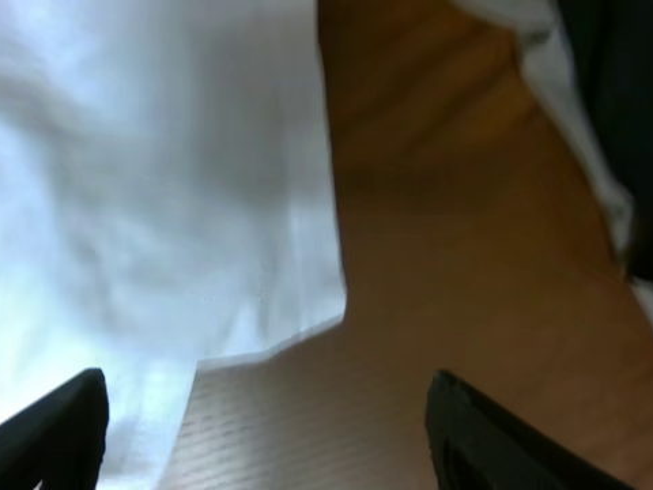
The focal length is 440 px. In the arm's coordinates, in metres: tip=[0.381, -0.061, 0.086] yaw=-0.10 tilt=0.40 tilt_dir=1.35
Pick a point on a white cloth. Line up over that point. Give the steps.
White cloth: at (86, 218)
Where the gripper would land: (255, 316)
Offset right in the image: about -0.071 m
Offset up in the image: about 0.042 m
Image right, in the arm's axes = (cos(yaw), sin(yaw)) = (cos(-0.10), sin(-0.10)) = (0.995, -0.100)
Image up, in the arm's axes = (-sin(yaw), cos(yaw)) = (0.100, 0.995)
Move = offset right * image right + offset up * image up = -0.071 * (0.995, -0.100) + 0.042 * (0.100, 0.995) = (-0.066, 0.049) m
Goal = tip + move = (0.381, -0.061) + (-0.066, 0.049) = (0.315, -0.012) m
Length of the move = sqrt((-0.066)^2 + 0.049^2) = 0.082 m
Lined up before moving (within 0.02 m)? 0.082 >= 0.02, so no
